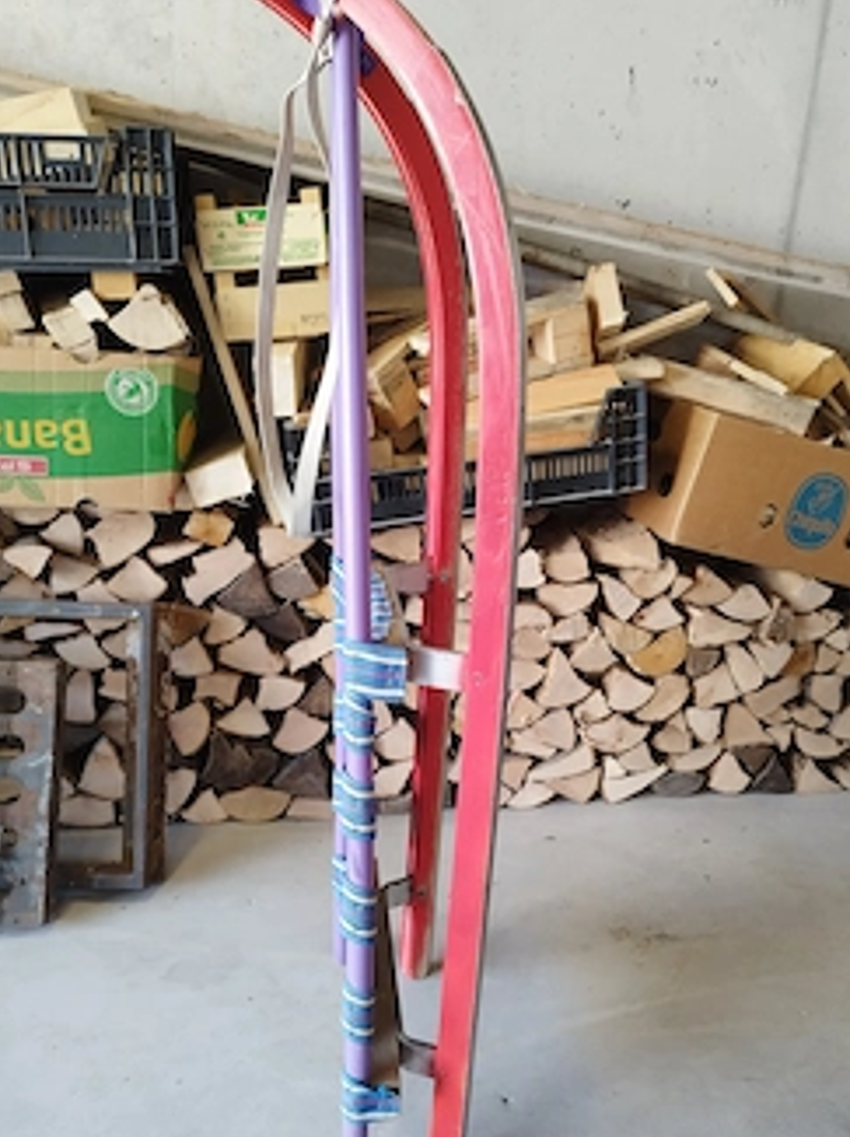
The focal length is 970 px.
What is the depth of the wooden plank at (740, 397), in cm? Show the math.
Edges: (643, 362), (816, 410)
True span ≈ 35.5 cm
Span in pixels = √((816 - 643)² + (410 - 362)²) = 180 px
Depth = focal length · true span / span in pixels = 970 · 35.5 / 180 = 191.3 cm
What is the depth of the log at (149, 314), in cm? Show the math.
Edges: (131, 298), (182, 347)
True span ≈ 12.4 cm
Span in pixels = √((182 - 131)² + (347 - 298)²) = 71 px
Depth = focal length · true span / span in pixels = 970 · 12.4 / 71 = 169.4 cm
